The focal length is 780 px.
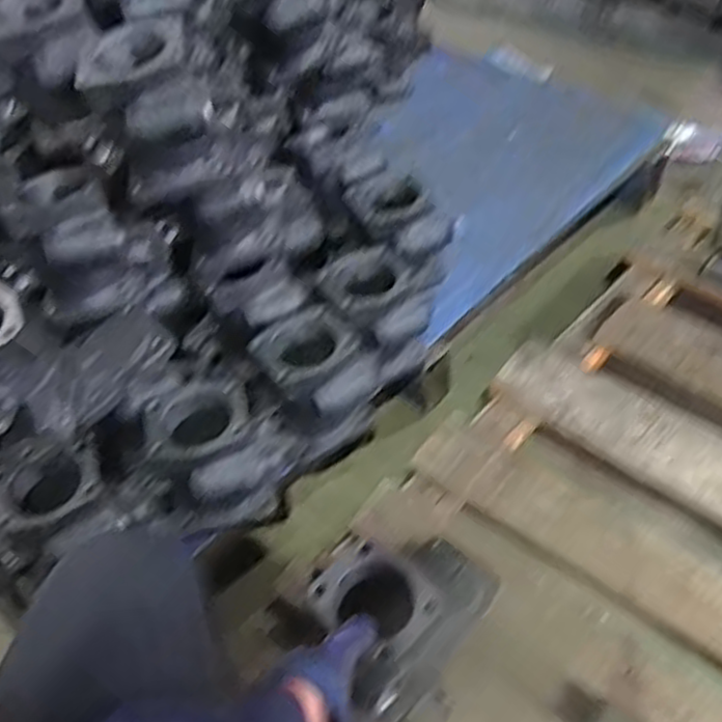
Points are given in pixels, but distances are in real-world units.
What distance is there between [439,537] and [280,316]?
0.310 metres

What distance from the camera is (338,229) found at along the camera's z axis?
1112 millimetres

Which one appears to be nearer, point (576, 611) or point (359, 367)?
point (576, 611)

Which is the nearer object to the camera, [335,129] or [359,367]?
[359,367]

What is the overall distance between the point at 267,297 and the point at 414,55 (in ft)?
2.631

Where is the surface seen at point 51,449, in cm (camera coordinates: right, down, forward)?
(-30.7, 8.8, 77.6)

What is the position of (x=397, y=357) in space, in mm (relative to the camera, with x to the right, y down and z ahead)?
(46, -4, 980)

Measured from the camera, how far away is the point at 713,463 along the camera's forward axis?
2.925 feet

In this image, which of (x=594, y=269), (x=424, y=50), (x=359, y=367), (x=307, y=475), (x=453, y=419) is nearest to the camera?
(x=359, y=367)

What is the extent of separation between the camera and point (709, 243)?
116.5cm

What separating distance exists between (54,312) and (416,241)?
1.498 feet

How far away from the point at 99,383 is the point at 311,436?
0.243 meters

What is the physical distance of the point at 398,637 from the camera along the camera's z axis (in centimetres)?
64.9

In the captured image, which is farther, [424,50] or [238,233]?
[424,50]

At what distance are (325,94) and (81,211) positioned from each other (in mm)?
450

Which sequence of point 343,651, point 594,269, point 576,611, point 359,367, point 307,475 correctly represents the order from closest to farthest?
point 343,651 → point 576,611 → point 359,367 → point 307,475 → point 594,269

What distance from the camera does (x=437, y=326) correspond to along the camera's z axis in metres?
1.038

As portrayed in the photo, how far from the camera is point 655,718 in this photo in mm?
705

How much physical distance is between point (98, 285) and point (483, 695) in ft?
1.896

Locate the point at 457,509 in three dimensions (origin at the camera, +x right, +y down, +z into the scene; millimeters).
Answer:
(113, 173, 902)

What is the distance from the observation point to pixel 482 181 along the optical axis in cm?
126.2

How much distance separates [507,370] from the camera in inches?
39.34

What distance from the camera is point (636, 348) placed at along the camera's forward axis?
3.333ft
